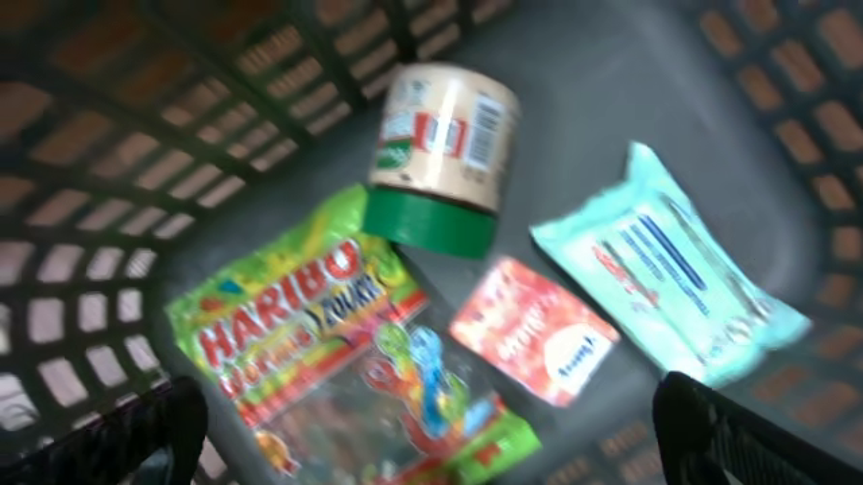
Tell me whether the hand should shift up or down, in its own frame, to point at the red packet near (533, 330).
down
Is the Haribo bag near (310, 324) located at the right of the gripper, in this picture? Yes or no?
no
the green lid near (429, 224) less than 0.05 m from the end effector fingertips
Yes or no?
no
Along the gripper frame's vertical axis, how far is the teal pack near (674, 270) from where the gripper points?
down by 0.038 m
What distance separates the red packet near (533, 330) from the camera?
0.231 m
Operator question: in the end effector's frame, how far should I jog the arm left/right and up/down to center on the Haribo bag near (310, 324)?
left by 0.066 m and down by 0.071 m
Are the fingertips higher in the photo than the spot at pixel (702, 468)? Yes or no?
yes
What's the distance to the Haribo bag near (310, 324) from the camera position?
0.236 m
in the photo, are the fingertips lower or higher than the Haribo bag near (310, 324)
lower
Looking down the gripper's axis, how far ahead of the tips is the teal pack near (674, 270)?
0.123 m
